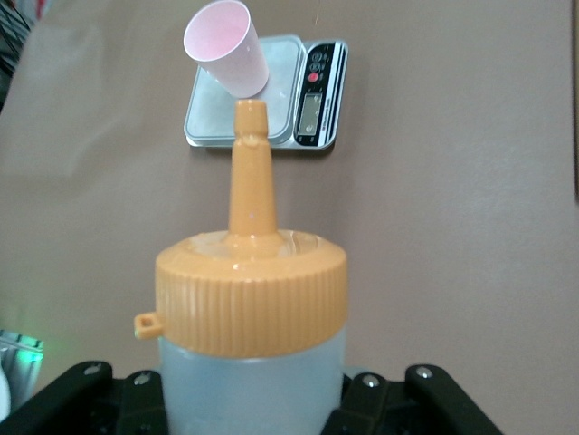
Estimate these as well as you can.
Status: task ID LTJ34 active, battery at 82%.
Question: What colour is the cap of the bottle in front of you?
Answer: The bottle's cap is light orange.

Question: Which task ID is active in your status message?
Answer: LTJ34

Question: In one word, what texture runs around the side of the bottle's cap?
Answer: ribbed

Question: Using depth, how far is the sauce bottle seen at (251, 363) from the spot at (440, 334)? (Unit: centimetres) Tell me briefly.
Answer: Just about 29.9 cm.

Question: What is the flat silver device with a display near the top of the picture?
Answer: a digital scale

